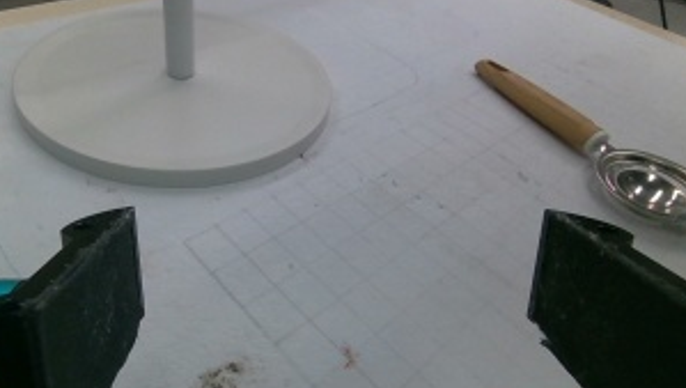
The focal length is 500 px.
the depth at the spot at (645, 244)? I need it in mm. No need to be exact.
313
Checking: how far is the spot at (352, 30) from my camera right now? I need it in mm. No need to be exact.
461
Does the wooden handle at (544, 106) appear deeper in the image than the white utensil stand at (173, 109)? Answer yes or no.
yes
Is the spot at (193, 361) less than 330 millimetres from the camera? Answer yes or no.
yes
